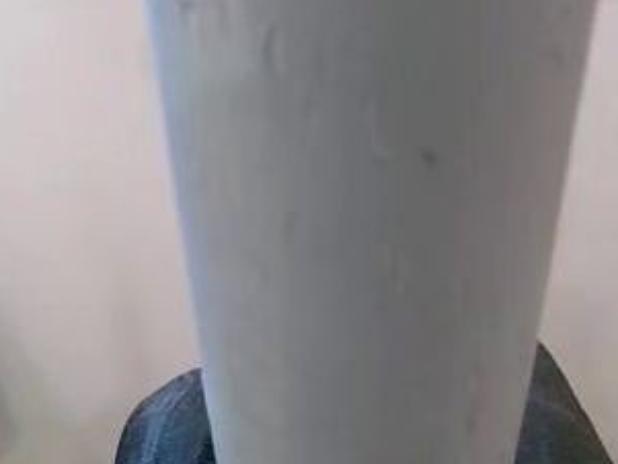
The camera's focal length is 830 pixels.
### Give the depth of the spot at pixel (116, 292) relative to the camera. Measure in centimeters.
58.9

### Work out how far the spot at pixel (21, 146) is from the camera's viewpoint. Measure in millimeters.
512

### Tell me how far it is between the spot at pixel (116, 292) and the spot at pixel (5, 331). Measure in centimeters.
8.8

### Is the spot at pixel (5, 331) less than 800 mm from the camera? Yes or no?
Yes.

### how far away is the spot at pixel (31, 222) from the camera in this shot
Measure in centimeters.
54.3

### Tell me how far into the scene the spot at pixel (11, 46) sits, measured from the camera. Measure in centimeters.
47.5

